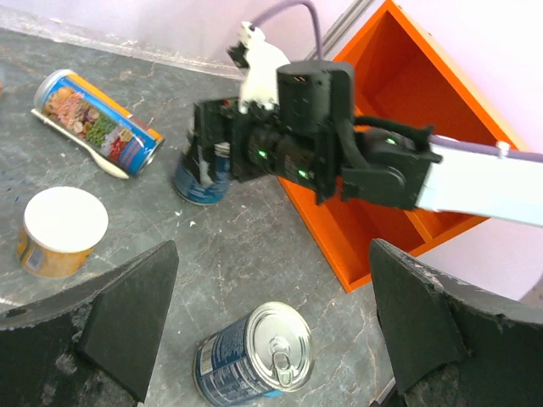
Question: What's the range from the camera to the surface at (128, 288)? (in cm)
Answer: 10.1 centimetres

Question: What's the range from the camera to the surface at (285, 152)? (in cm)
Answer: 32.8 centimetres

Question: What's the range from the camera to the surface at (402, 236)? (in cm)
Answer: 74.4 centimetres

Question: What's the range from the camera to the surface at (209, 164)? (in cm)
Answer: 38.8 centimetres

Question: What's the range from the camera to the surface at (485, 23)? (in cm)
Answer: 66.8 centimetres

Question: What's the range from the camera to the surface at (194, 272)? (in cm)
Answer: 43.5 centimetres

